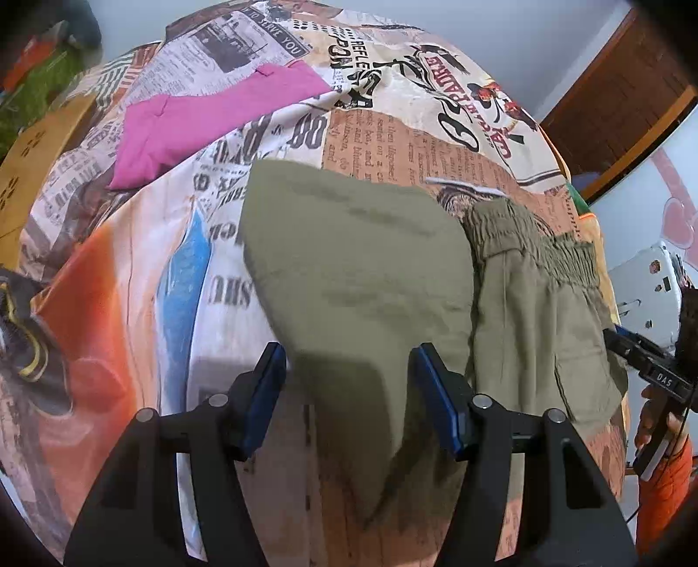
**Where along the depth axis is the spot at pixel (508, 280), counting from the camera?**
0.138 metres

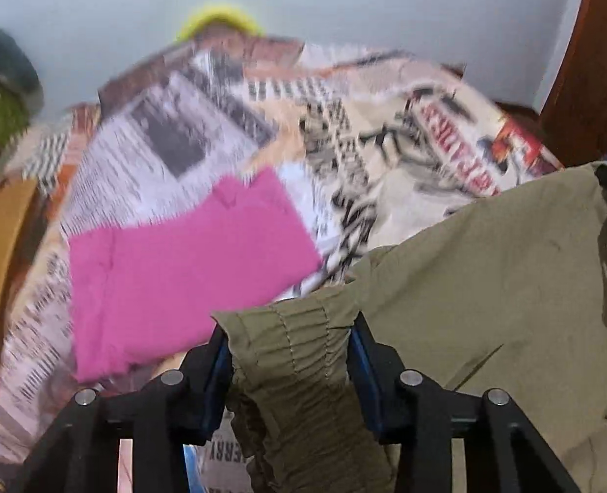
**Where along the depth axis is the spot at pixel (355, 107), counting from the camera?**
0.395 metres

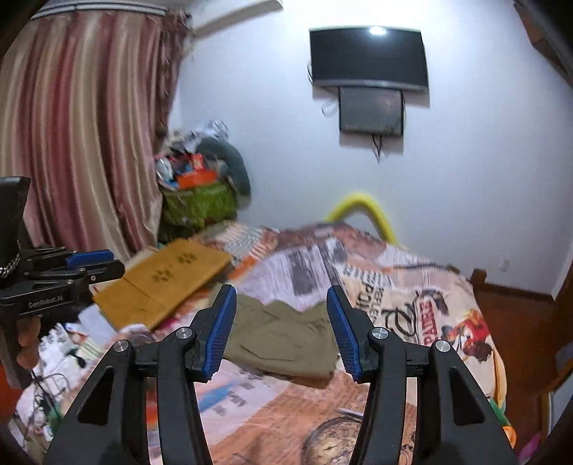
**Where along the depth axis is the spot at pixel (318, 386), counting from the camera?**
0.326 metres

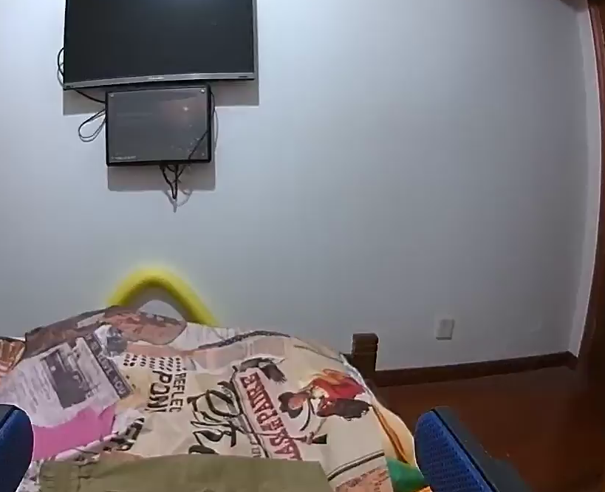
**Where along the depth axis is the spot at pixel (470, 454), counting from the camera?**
0.098 metres

